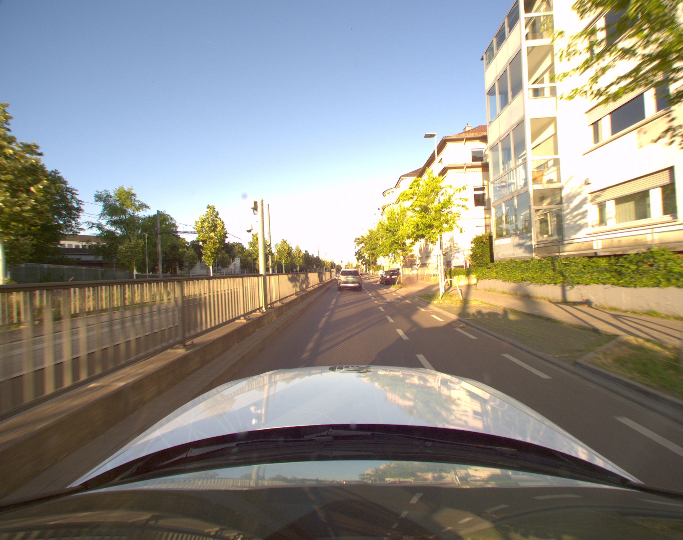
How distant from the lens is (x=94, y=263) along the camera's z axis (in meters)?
57.5

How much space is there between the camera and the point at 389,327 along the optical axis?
6735 millimetres

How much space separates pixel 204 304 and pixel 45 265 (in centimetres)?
5304

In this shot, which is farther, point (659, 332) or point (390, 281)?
point (390, 281)

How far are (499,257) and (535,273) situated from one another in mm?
3382

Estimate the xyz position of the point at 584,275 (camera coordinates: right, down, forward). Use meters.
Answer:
(7.26, 0.21, 7.78)

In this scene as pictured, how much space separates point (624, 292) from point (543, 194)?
6.86m

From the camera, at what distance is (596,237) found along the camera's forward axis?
939 centimetres

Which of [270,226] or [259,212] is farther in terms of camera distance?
[270,226]

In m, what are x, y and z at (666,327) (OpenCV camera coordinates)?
(6.19, 1.13, 4.94)

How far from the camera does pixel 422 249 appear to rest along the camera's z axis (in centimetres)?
3230

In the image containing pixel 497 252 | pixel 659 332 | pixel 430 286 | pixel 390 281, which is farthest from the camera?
pixel 390 281

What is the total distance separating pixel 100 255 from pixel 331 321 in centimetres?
7501

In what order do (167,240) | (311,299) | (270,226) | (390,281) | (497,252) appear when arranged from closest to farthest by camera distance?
1. (311,299)
2. (497,252)
3. (390,281)
4. (270,226)
5. (167,240)

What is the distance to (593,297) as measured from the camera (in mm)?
7499

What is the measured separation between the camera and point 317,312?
9236 mm

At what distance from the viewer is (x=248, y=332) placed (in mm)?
5479

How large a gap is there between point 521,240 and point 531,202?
166 cm

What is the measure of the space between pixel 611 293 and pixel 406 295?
8764mm

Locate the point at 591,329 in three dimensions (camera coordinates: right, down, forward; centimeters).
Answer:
(523, 129, 546)

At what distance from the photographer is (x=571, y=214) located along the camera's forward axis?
408 inches

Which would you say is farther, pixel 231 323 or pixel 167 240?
pixel 167 240

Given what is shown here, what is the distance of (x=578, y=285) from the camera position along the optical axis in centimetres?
797
